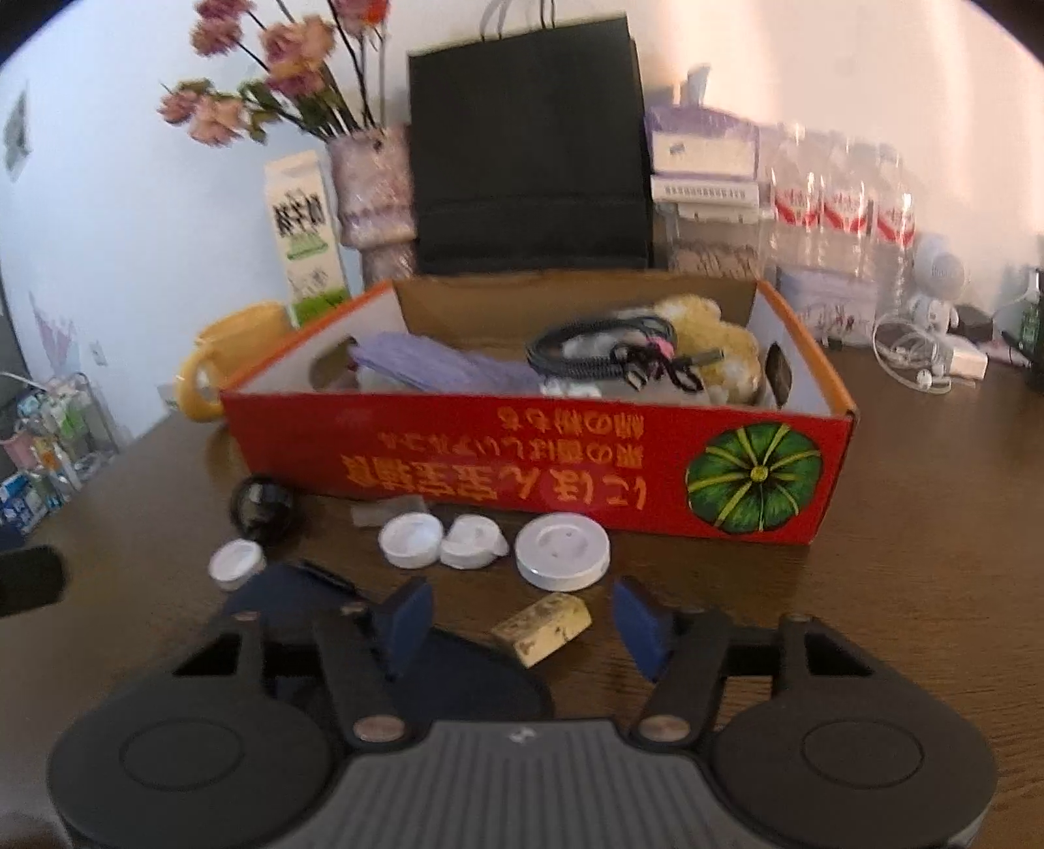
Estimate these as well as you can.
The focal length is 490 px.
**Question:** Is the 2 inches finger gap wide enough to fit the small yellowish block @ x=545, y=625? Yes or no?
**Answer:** yes

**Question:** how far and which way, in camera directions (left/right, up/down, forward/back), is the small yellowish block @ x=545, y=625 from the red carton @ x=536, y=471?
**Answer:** 0.1 inches to the right, 2.1 inches down, 2.0 inches back

